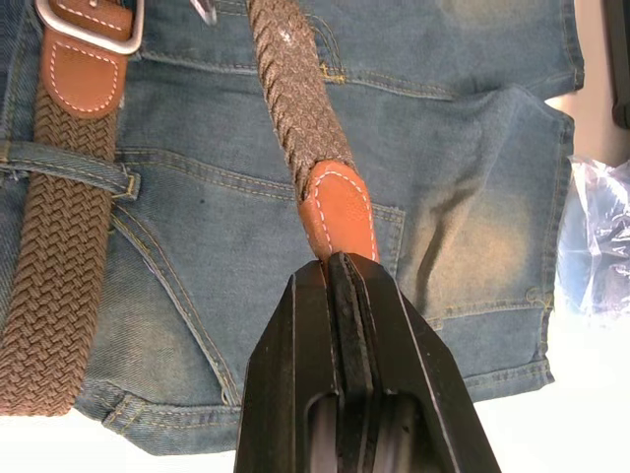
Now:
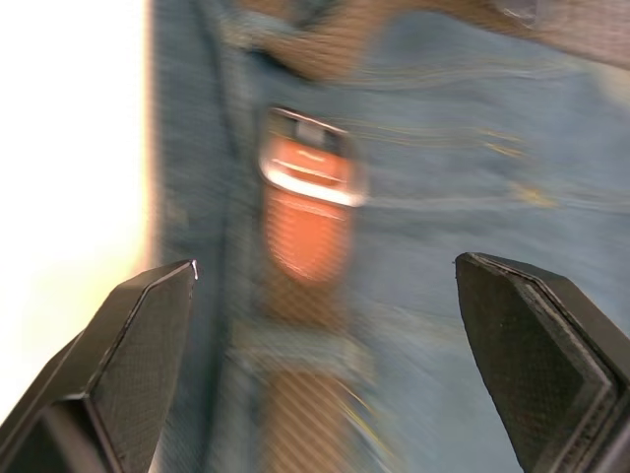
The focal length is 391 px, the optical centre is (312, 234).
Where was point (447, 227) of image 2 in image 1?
[221, 85]
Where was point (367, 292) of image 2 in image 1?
[139, 129]
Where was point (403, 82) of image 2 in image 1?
out of view
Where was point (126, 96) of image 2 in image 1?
out of view
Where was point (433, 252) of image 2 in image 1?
[206, 105]
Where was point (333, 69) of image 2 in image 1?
out of view
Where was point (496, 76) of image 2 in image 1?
out of view
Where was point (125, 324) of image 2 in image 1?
on the gripper
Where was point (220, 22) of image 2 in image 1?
out of view
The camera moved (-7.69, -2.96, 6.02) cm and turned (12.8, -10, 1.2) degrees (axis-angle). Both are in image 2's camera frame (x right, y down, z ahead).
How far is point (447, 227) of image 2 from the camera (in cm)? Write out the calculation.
In image 1: (221, 85)
Lens distortion: small
With the camera's turn undone = (221, 85) rotated by (-12.8, 10, -1.2) degrees = (292, 182)
Disparity in x = 292 - 447 = -155 px
Pixels from centre = 292 - 312 = -20 px
Depth = (focal length * move right - pixels from centre * move ahead) / disparity = (391 * (-7.69) - (-20) * 6.02) / (-155) = (-3006.79 - (-120.4)) / (-155) = -2886.39 / (-155) = 18.6 cm
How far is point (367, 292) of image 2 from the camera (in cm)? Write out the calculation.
In image 1: (139, 129)
Lens distortion: small
With the camera's turn undone = (139, 129) rotated by (-12.8, 10, -1.2) degrees = (219, 225)
Disparity in x = 219 - 367 = -148 px
Pixels from centre = 219 - 312 = -93 px
Depth = (focal length * move right - pixels from centre * move ahead) / disparity = (391 * (-7.69) - (-93) * 6.02) / (-148) = (-3006.79 - (-559.86)) / (-148) = -2446.93 / (-148) = 16.5 cm
